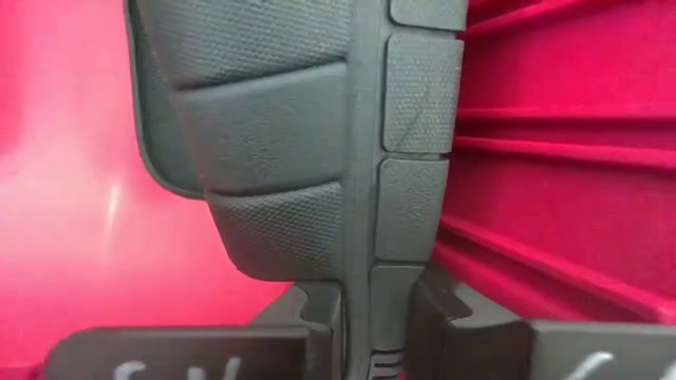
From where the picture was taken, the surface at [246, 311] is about 227 millimeters away.
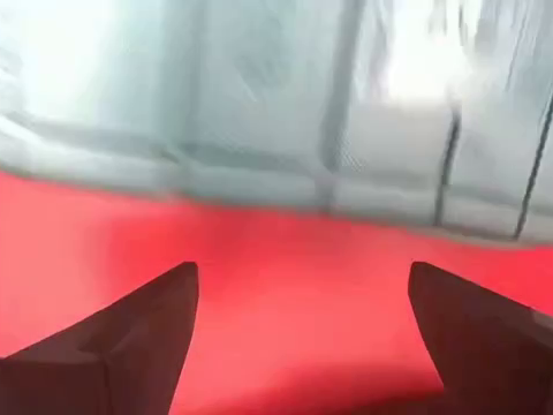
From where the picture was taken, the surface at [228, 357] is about 151 millimeters away.
